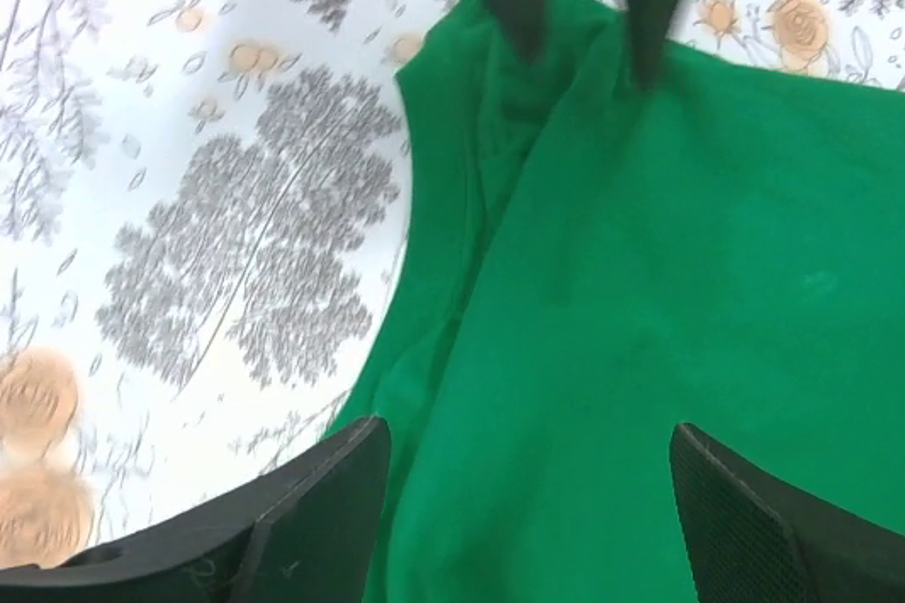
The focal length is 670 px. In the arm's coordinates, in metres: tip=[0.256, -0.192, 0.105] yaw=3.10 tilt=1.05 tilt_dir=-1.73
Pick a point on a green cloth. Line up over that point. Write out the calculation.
Green cloth: pixel (722, 252)
Spot straight below the gripper: (487, 444)
Error right in the picture ≈ 0.078 m
Error up in the picture ≈ 0.064 m
Picture right, in the arm's axes = (cos(yaw), sin(yaw)) = (cos(3.10), sin(3.10)) = (-0.999, 0.042)
Picture up, in the arm's axes = (-sin(yaw), cos(yaw)) = (-0.042, -0.999)
Move = error right × picture right + error up × picture up = 0.078 × (-0.999, 0.042) + 0.064 × (-0.042, -0.999) = (-0.081, -0.061) m
Target = tip + move = (0.256, -0.192) + (-0.081, -0.061) = (0.175, -0.253) m
Length of the move = √((-0.081)² + (-0.061)²) = 0.101 m
Lined up before the move (within 0.02 m)? 0.101 ≥ 0.02, so no
